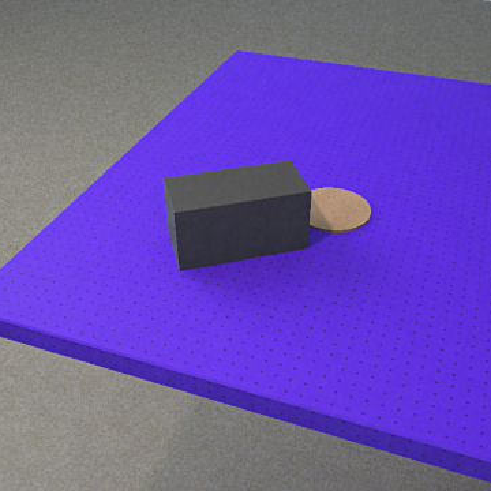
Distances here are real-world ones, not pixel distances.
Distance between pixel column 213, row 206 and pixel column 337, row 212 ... 0.19m
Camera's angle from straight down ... 52°
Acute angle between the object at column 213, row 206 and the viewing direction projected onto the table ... 75°
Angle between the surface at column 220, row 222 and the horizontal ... 90°
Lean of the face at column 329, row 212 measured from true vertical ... 90°
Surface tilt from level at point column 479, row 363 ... 0°
